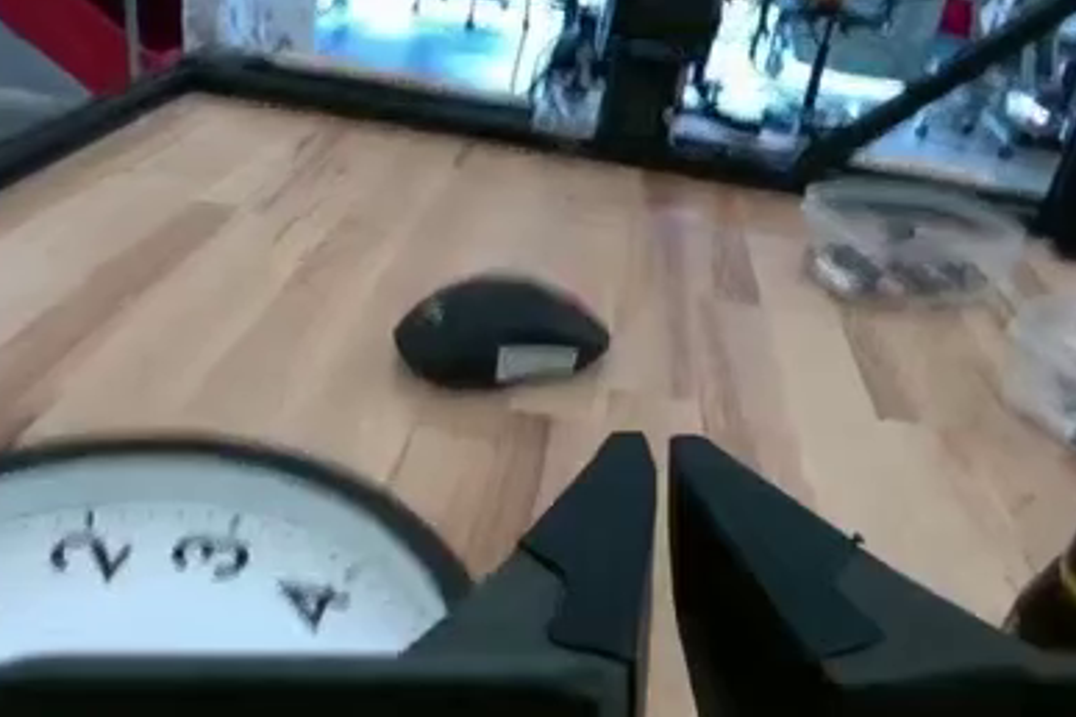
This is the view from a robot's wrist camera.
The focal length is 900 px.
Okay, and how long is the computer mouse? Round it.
0.10 m.

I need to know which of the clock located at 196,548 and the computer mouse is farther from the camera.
The computer mouse.

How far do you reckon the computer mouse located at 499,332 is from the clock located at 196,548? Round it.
0.18 m.

